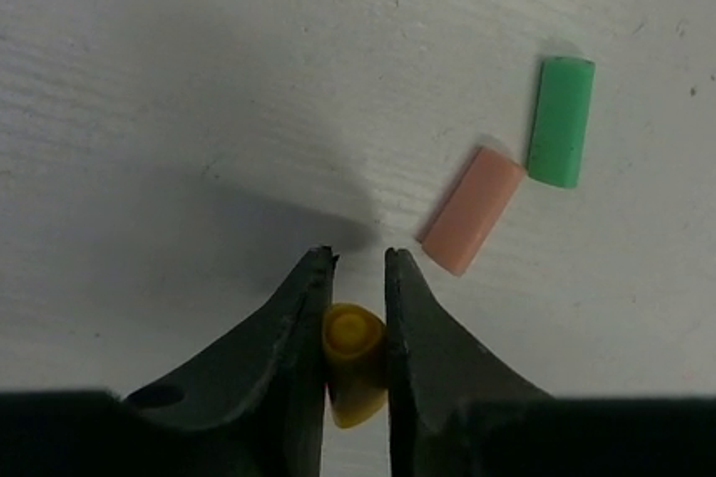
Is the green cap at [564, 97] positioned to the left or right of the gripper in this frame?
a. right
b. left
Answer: a
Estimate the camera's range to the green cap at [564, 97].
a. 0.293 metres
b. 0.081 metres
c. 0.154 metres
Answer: c
